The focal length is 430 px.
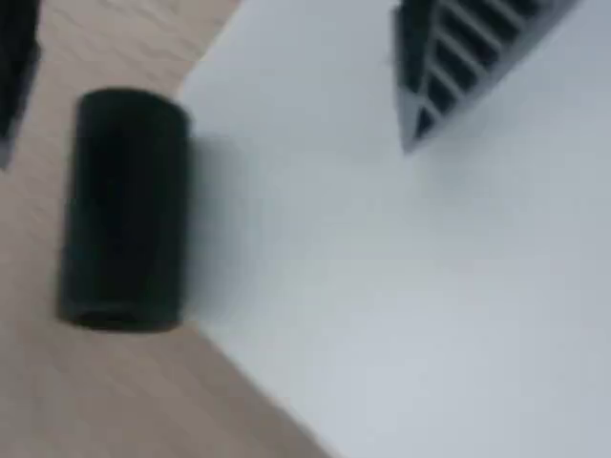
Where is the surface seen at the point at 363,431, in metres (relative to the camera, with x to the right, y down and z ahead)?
(0.016, 0.053, 0.109)

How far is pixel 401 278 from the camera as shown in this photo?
0.11 metres

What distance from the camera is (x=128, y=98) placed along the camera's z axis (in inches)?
4.27

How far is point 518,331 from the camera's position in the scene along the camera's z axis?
0.10m

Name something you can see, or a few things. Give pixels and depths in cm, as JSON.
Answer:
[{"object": "sleeve", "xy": [124, 209], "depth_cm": 10.5}]

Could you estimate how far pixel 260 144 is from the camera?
0.404 ft

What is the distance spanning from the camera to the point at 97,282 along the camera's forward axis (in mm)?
101

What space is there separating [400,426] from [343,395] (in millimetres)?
15

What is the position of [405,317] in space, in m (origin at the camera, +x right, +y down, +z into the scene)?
(0.026, 0.023, 0.107)

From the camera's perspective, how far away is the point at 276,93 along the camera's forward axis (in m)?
0.12

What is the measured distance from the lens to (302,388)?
116 millimetres

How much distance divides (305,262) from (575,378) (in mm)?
66

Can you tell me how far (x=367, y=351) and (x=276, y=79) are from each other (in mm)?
78

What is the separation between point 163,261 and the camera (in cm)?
10.7

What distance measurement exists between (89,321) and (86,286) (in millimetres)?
15
